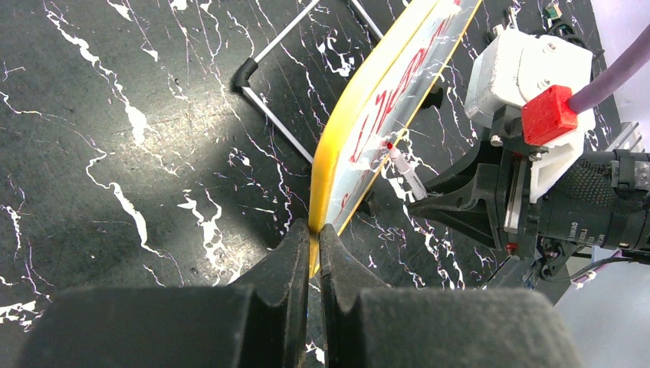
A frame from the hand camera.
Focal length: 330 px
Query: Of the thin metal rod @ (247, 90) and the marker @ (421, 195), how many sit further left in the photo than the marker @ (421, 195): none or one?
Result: one
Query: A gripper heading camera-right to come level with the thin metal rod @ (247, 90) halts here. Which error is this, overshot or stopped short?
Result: overshot
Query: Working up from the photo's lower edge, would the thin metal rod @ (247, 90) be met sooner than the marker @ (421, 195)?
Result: no
